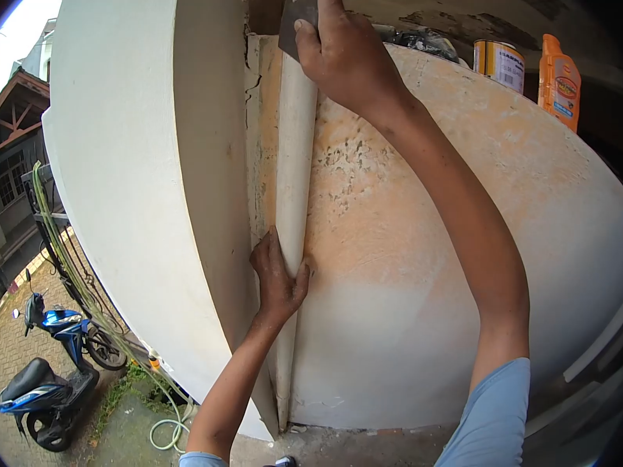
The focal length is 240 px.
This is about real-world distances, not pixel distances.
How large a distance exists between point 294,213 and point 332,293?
19.5 cm

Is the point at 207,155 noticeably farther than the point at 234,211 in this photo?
No

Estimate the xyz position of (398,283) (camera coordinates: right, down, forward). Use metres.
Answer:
(0.154, 0.087, 0.398)

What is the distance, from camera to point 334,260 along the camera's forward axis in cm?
38.6

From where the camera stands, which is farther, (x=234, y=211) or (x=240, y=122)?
(x=234, y=211)

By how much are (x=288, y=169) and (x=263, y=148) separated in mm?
63

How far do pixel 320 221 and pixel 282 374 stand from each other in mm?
457

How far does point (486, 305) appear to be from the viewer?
0.18 m

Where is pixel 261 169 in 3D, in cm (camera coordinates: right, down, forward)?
(-6.8, -8.9, 31.6)

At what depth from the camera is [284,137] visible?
0.819 feet

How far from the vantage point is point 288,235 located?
1.032 ft

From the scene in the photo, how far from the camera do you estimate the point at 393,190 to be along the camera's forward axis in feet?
1.00

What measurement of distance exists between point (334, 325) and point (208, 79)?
1.576 ft

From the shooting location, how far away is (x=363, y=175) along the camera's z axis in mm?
303

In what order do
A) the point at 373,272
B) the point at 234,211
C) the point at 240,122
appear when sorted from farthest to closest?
the point at 373,272, the point at 234,211, the point at 240,122

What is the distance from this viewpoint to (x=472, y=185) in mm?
156

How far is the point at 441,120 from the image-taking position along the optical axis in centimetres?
24.4

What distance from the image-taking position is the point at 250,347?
328mm

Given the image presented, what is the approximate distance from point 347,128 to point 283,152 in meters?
0.09

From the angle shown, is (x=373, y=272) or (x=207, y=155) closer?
(x=207, y=155)

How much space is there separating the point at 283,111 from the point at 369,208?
174 mm

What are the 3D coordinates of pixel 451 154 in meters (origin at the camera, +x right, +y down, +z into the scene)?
(0.109, -0.062, 0.156)

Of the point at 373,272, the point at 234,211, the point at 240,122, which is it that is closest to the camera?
the point at 240,122
